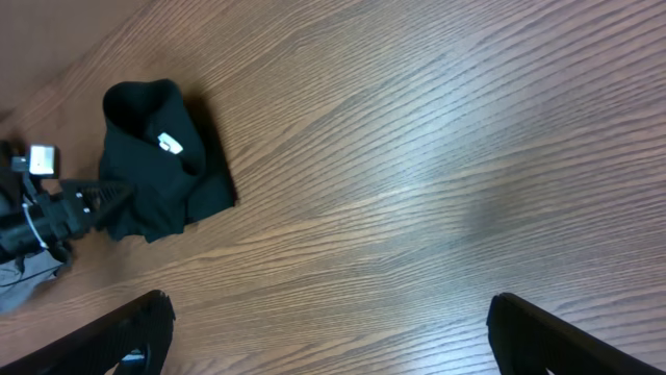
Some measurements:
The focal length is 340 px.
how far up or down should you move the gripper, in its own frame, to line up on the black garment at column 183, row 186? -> Down 11.6 cm.
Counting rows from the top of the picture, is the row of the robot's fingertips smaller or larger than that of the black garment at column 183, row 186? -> Larger.
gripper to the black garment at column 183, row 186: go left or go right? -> Left.
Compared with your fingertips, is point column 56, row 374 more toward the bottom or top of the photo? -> Bottom.
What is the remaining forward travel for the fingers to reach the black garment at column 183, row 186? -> Around 33.5 cm.
